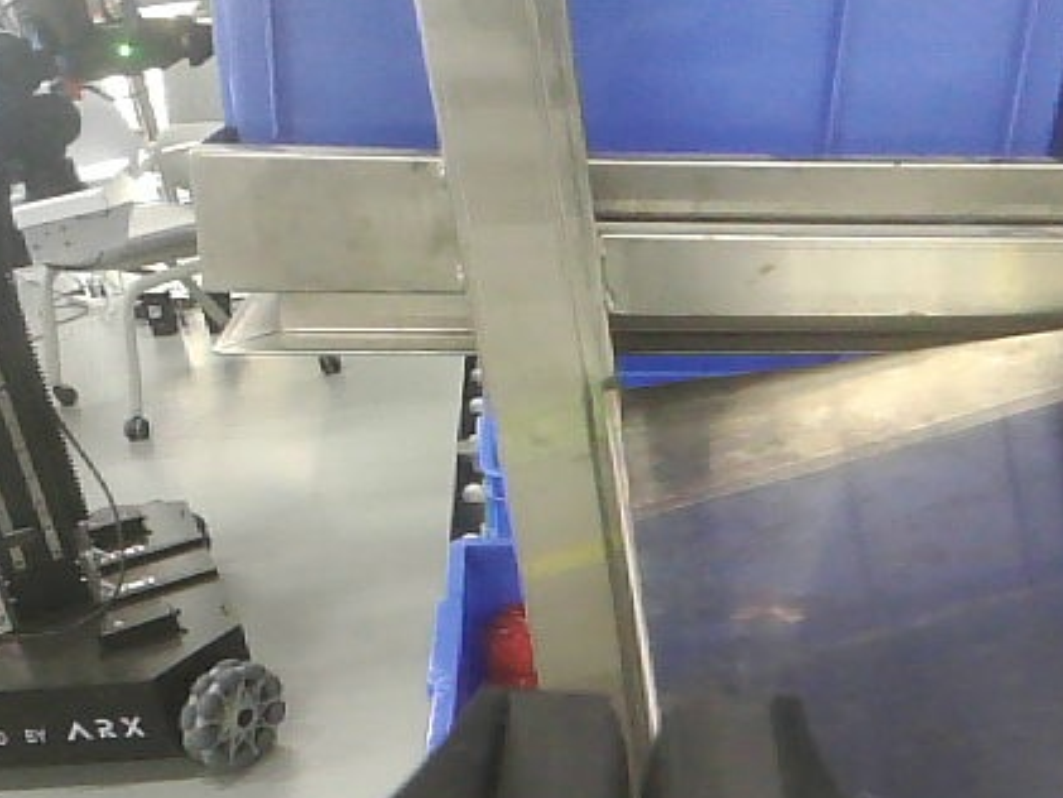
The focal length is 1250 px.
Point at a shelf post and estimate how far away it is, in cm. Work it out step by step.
Location: (541, 369)
Edge pixels: (480, 355), (610, 337)
Apparent size = √((610 - 480)² + (355 - 337)²) = 131 px
Real size ≈ 6.0 cm
Distance = focal length · real size / apparent size = 1250 · 6.0 / 131 = 57.3 cm
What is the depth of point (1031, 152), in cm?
66.0
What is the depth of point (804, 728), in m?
0.108
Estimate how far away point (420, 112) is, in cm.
63.1
